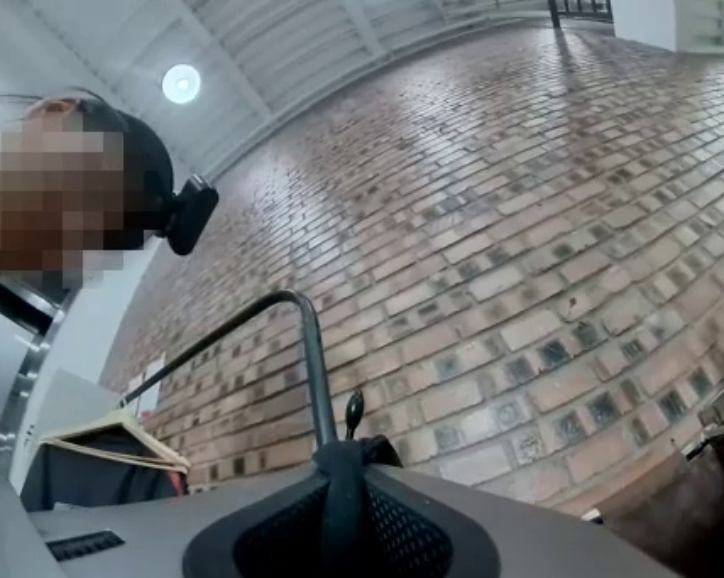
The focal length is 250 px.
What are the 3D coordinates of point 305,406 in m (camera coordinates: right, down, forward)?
(-0.136, 0.280, 0.561)

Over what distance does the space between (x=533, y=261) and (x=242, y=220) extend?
1.61 m

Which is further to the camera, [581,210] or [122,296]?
[122,296]

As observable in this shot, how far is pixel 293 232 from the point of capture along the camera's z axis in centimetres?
110.0

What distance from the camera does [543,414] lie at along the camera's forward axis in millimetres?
345

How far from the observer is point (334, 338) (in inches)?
25.26

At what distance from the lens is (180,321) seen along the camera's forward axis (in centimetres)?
119.4

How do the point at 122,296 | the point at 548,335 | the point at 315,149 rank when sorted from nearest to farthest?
the point at 548,335, the point at 315,149, the point at 122,296

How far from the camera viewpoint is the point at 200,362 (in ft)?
2.90

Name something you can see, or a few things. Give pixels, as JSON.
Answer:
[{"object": "hanger", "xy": [98, 441]}]

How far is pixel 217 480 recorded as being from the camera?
1.748 ft

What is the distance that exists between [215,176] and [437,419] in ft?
15.09

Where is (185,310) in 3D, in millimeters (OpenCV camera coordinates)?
(-978, 96, 1243)

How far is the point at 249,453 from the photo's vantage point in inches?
21.44

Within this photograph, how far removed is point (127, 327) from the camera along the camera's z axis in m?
1.82

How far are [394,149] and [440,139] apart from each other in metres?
0.22

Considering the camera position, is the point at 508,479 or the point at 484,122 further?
the point at 484,122

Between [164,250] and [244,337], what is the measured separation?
103.39 inches
